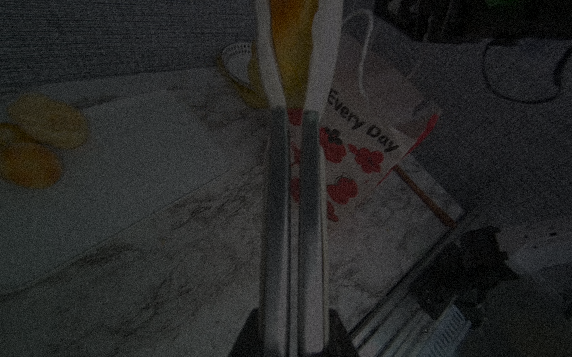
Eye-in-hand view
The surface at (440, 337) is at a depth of 41.1 centimetres.
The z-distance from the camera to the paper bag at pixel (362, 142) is 30.2 centimetres.
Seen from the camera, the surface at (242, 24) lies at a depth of 66.8 centimetres.
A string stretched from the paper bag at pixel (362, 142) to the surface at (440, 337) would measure 39.4 centimetres.
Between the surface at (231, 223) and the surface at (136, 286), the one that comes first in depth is the surface at (136, 286).
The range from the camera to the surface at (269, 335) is 6.1 centimetres.
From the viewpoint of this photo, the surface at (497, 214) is 63.8 centimetres away.
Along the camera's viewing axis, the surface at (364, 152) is 30.6 centimetres out.
